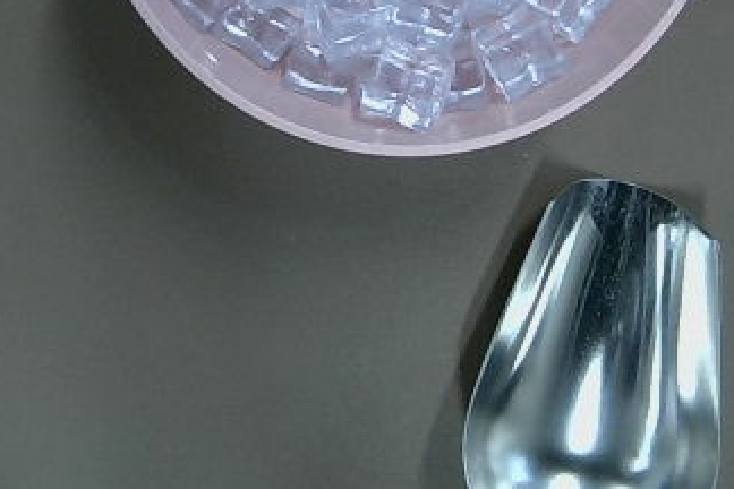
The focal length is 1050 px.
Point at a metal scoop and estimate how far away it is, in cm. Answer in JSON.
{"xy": [590, 433], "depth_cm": 40.0}
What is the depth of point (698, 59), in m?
0.42
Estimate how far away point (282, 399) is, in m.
0.42
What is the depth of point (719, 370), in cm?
40.3
